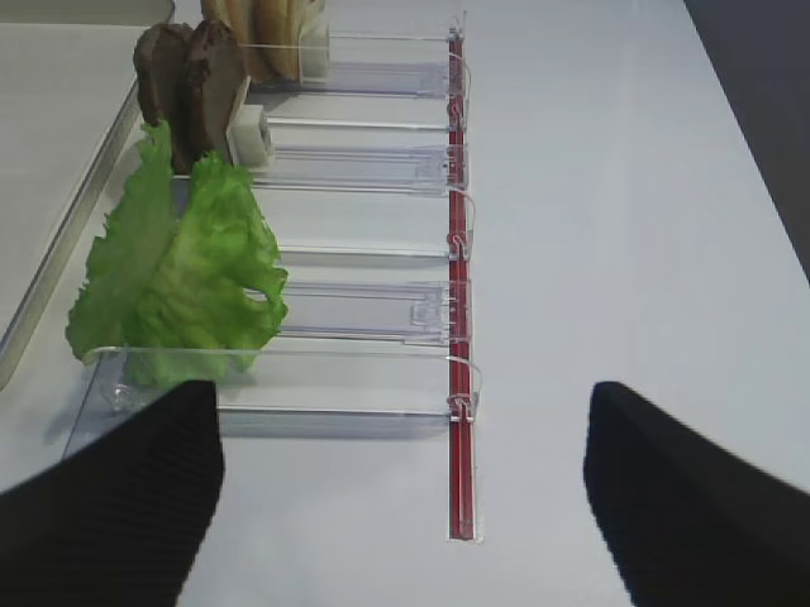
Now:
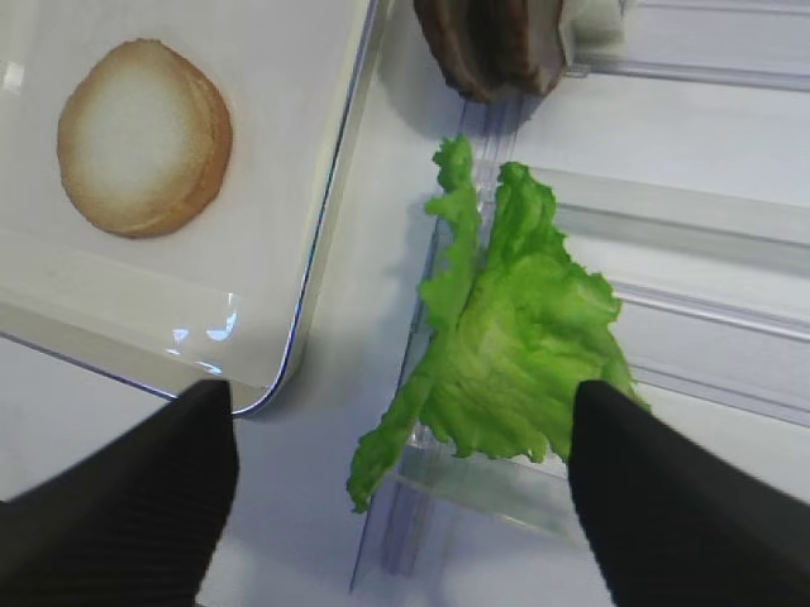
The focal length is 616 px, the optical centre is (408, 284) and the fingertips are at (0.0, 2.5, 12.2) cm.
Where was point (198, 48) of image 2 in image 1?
out of view
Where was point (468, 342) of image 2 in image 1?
[167, 261]
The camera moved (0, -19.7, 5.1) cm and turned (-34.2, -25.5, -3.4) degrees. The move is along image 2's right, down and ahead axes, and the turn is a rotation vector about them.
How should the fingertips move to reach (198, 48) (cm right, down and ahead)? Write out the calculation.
Match in image 1: out of view, so can't triangulate
Depth by eye ≈ 30.9 cm
Right of the camera = (x − centre x) × depth / focal length = (198 − 408) × 30.9 / 616 = -10.5 cm
Down from the camera = (y − centre y) × depth / focal length = (48 − 284) × 30.9 / 616 = -11.8 cm
From the fingertips = (right, down, depth) − fingertips = (-10.5, -11.8, 30.9) − (0.0, 2.5, 12.2) = (-10.5, -14.3, 18.7) cm
Is that point where the fingertips would close? no
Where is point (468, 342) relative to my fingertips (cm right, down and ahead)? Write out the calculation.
Match in image 1: (167, 261)
Lens distortion: small
Without the rotation = (167, 261) rotated by (34.2, 25.5, 3.4) degrees = (454, -165)
Shift in y = -165 − 342 = -507 px
Pixels from centre = -165 − 284 = -449 px
Depth = (focal length × move down − pixels from centre × move ahead) / shift = (616 × (-19.7) − (-449) × 5.1) / (-507) = (-12135.2 − (-2289.9)) / (-507) = -9845.3 / (-507) = 19.4 cm
Right of the camera = (x − centre x) × depth / focal length = (468 − 408) × 19.4 / 616 = 1.9 cm
Down from the camera = (y − centre y) × depth / focal length = (342 − 284) × 19.4 / 616 = 1.8 cm
From the fingertips = (right, down, depth) − fingertips = (1.9, 1.8, 19.4) − (0.0, 2.5, 12.2) = (1.9, -0.7, 7.2) cm
Is that point where the fingertips would close? no
